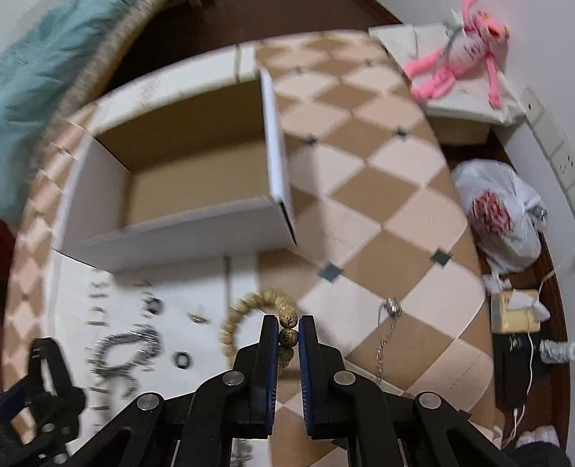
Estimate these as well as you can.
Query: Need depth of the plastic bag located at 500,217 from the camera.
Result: Maybe 0.442 m.
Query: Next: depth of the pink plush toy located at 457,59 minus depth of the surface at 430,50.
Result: Approximately -0.101 m.
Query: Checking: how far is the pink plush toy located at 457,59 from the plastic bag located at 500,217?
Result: They're about 0.445 m apart.
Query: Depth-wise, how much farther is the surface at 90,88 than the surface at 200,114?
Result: Approximately 0.294 m.
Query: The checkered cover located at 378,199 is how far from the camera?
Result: The depth is 0.209 m.
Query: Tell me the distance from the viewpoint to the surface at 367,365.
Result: The camera is 0.164 m from the surface at 367,365.
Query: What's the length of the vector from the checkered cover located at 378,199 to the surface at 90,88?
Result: 0.743 m
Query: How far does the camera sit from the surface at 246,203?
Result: 0.143 m or so.
